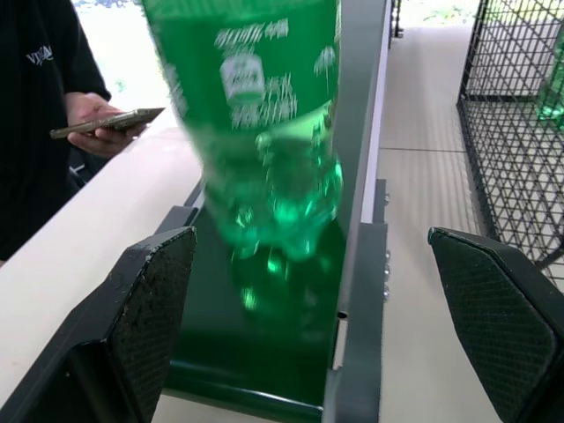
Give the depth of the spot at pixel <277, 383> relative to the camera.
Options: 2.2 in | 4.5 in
4.5 in
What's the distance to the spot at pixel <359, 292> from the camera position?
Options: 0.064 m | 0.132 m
0.132 m
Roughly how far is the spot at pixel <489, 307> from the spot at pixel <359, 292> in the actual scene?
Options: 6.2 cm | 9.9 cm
6.2 cm
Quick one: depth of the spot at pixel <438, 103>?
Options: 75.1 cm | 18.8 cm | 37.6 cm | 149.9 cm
37.6 cm
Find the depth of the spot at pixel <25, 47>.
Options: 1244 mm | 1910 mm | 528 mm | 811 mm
528 mm
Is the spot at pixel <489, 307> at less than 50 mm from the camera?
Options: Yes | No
No
